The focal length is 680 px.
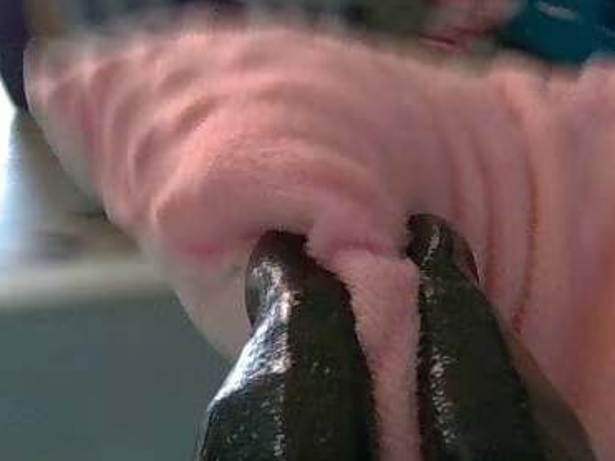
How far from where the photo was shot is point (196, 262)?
10.7cm

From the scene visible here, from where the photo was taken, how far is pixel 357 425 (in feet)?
0.196

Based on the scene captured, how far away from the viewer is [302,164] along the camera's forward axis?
89 mm

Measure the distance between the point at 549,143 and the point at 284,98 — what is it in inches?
1.96

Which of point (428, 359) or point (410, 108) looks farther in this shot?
point (410, 108)

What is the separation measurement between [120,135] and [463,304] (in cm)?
9.0

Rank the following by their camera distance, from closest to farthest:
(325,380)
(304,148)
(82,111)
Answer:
1. (325,380)
2. (304,148)
3. (82,111)

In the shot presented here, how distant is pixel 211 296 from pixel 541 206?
56 millimetres

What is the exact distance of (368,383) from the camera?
0.064 metres

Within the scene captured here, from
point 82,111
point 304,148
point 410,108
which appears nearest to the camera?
point 304,148

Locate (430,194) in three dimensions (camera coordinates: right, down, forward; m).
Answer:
(0.019, -0.006, 0.104)

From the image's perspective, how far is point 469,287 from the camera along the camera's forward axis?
0.074 m

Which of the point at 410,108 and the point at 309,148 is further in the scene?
the point at 410,108

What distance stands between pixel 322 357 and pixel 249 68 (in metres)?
0.064

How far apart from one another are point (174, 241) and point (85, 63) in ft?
0.222

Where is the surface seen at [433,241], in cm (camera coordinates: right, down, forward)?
(1.6, 0.1, 8.5)

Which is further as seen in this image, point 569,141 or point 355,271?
point 569,141

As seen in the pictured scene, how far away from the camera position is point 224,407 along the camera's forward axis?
0.063m

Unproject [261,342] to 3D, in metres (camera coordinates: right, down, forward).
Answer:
(-0.005, 0.011, 0.069)

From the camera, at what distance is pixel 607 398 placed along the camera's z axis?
0.086 m

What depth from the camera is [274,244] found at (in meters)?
0.088

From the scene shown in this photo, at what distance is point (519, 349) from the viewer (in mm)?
68
